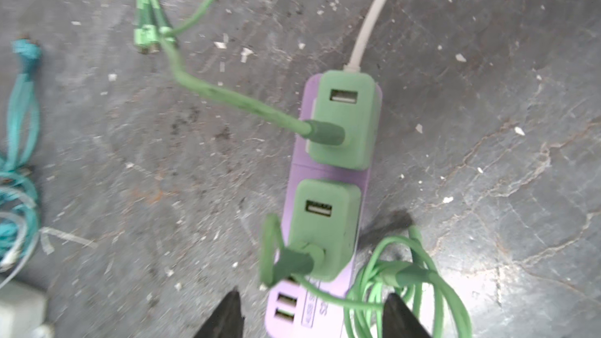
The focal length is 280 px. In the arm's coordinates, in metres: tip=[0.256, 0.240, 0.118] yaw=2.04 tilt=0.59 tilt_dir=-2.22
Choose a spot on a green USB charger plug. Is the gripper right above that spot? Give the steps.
Green USB charger plug: at (317, 254)
Spot straight below the gripper: (326, 275)
Gap right in the picture ≈ -0.002 m
Gap up in the picture ≈ 0.010 m
Picture right, in the arm's axes = (cos(yaw), sin(yaw)) = (cos(2.04), sin(2.04)) = (-0.452, 0.892)
Picture up, in the arm's axes = (-sin(yaw), cos(yaw)) = (-0.892, -0.452)
Move = gap right · picture right + gap up · picture up = -0.002 · (-0.452, 0.892) + 0.010 · (-0.892, -0.452) = (-0.008, -0.006) m
Target = tip + move = (0.256, 0.240) + (-0.008, -0.006) = (0.248, 0.234) m
Distance to move = √((-0.008)² + (-0.006)²) = 0.010 m
Lined up (within 0.02 m)? 0.010 < 0.02, so yes
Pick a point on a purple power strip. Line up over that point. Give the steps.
Purple power strip: at (312, 332)
Spot straight below the gripper: (326, 275)
Gap right in the picture ≈ -0.020 m
Gap up in the picture ≈ -0.052 m
Picture right, in the arm's axes = (cos(yaw), sin(yaw)) = (cos(2.04), sin(2.04)) = (-0.452, 0.892)
Picture up, in the arm's axes = (-sin(yaw), cos(yaw)) = (-0.892, -0.452)
Move = gap right · picture right + gap up · picture up = -0.020 · (-0.452, 0.892) + (-0.052) · (-0.892, -0.452) = (0.055, 0.006) m
Target = tip + move = (0.256, 0.240) + (0.055, 0.006) = (0.311, 0.246) m
Distance to move = √(0.055² + 0.006²) = 0.055 m
Lined up already (within 0.02 m)? 0.055 ≥ 0.02, so no
